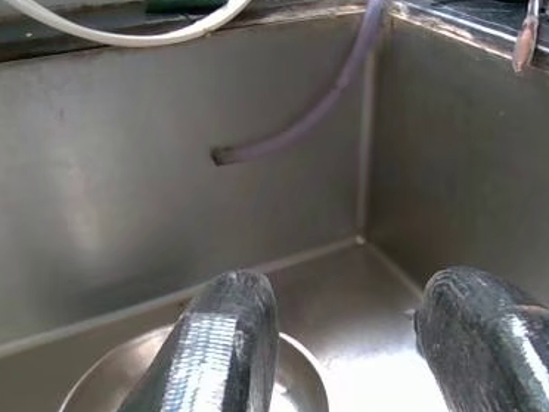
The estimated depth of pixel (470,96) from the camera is 404 mm.
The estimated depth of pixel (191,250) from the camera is 507 mm.
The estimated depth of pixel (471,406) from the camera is 77 mm.
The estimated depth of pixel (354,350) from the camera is 461 mm.
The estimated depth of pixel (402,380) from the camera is 434 mm.
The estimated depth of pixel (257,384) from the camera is 72 mm.
